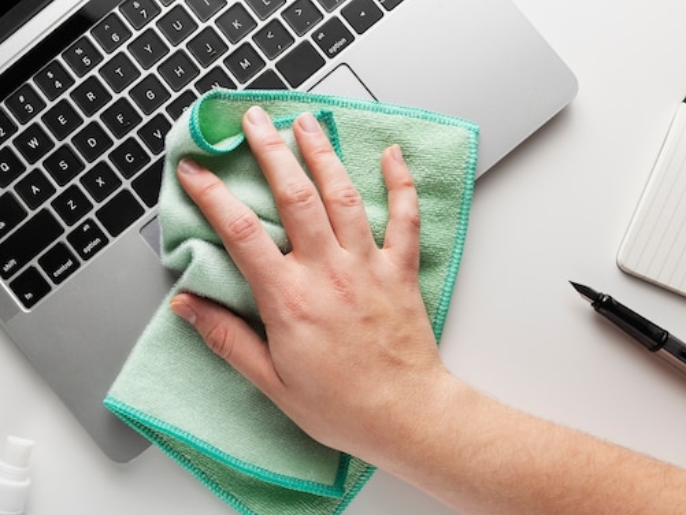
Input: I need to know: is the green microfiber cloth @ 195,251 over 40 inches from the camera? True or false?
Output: false
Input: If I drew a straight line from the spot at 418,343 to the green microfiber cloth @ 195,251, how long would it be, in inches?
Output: That's roughly 4.8 inches.
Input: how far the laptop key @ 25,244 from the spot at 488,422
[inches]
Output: The distance is about 10.0 inches.
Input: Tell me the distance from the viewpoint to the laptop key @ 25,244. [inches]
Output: Approximately 25.3 inches.
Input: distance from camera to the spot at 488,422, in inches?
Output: I'd say 24.3 inches.
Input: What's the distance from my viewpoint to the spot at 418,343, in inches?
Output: 24.6 inches, roughly.
